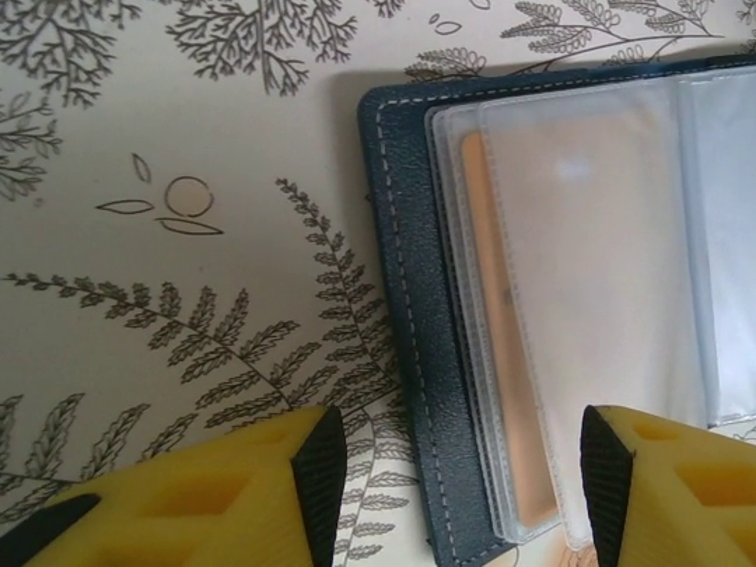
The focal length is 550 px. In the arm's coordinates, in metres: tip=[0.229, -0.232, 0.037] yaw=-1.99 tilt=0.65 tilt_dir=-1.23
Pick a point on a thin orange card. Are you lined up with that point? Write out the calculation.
Thin orange card: at (510, 360)
Going straight down, the gripper lands at: (417, 400)
Offset right in the image ≈ 0.020 m
Offset up in the image ≈ 0.007 m
Image right, in the arm's axes = (cos(yaw), sin(yaw)) = (cos(-1.99), sin(-1.99)) = (-0.407, -0.913)
Image up, in the arm's axes = (-sin(yaw), cos(yaw)) = (0.913, -0.407)
Move = offset right · image right + offset up · image up = 0.020 · (-0.407, -0.913) + 0.007 · (0.913, -0.407) = (-0.002, -0.021) m
Goal = tip + move = (0.229, -0.232) + (-0.002, -0.021) = (0.227, -0.253) m
Distance to move = √((-0.002)² + (-0.021)²) = 0.021 m
Lined up (within 0.02 m)? 0.021 ≥ 0.02, so no
